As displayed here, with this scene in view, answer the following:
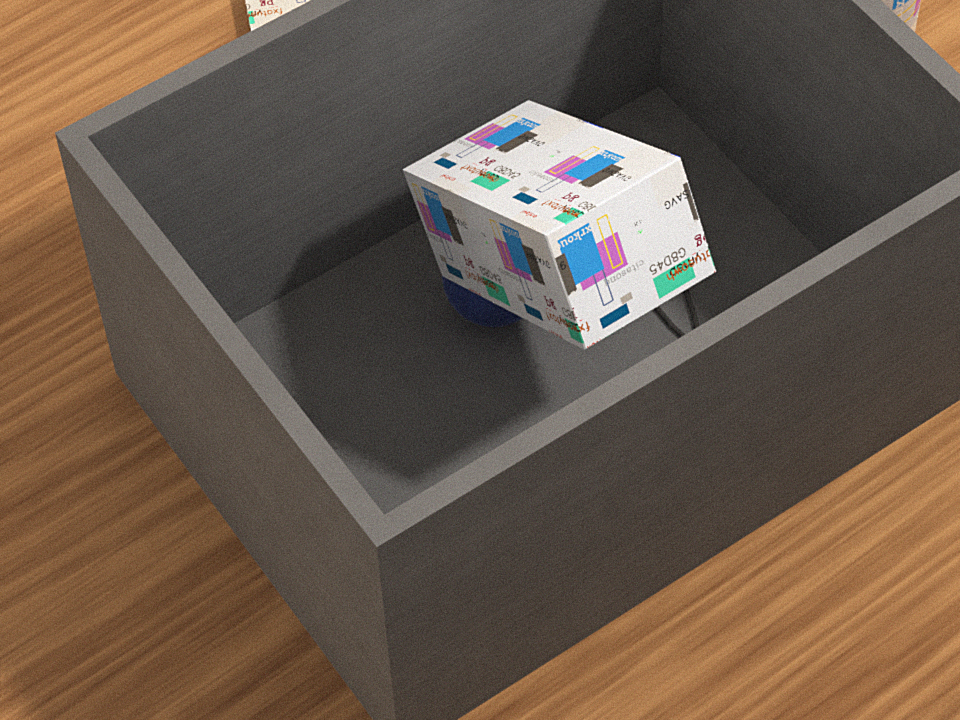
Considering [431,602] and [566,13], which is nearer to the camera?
[431,602]

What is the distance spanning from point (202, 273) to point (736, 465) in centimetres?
32.9

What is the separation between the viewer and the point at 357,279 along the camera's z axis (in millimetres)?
1491

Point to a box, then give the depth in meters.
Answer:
(561, 221), 1.264 meters

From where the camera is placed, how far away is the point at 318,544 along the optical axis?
4.050 feet

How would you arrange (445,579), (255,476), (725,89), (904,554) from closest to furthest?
(445,579) < (255,476) < (904,554) < (725,89)

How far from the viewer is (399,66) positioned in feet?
4.57

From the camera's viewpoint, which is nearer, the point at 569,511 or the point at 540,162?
the point at 569,511

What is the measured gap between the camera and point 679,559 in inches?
53.41

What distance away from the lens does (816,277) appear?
47.91 inches

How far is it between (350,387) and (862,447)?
0.969 ft

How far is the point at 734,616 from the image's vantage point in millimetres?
1361

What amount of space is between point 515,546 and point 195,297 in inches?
7.80

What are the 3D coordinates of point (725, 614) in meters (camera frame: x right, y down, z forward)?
(0.134, 0.139, 1.362)

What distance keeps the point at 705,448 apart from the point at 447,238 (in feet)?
0.67

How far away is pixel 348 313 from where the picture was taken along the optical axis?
147.7cm

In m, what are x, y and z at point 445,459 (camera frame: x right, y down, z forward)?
(-0.020, 0.057, 1.419)

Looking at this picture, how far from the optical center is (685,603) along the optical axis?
136.7cm
